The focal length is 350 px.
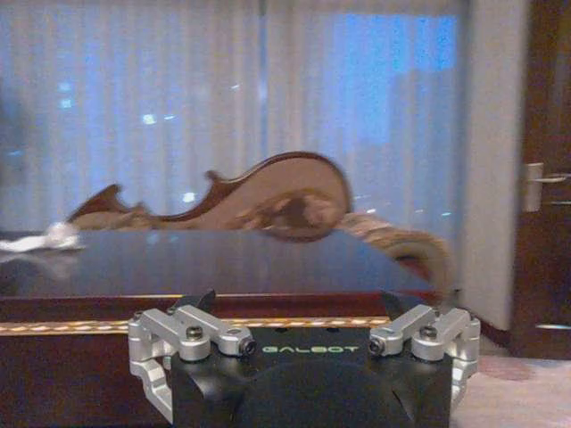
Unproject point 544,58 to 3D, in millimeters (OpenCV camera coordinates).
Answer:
(1270, -761, 1671)

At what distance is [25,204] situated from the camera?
2580mm

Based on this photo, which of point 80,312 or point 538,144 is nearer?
point 80,312

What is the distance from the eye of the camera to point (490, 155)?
2.02 m

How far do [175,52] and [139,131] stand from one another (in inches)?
25.24

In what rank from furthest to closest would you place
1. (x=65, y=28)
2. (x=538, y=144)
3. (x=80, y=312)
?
(x=65, y=28), (x=538, y=144), (x=80, y=312)

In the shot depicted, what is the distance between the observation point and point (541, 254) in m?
1.74

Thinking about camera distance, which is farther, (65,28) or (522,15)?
(65,28)

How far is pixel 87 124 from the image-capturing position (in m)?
2.58

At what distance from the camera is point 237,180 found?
2.07m

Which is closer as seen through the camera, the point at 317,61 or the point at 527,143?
the point at 527,143

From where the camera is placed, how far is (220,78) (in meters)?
2.59

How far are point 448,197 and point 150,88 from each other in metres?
2.44

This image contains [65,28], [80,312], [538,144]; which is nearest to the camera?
[80,312]

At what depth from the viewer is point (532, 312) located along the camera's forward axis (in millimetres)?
1767

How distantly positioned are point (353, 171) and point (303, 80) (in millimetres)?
793

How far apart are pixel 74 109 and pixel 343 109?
2.01 meters

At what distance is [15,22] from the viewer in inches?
97.12

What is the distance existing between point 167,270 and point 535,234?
191.3 cm

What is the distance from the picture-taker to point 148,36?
2.53 metres

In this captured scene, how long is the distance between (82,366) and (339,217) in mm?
1572

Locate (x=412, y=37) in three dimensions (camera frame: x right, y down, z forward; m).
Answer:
(1.012, -1.381, 2.672)

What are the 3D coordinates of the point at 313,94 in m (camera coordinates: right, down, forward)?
(0.246, -0.925, 2.664)
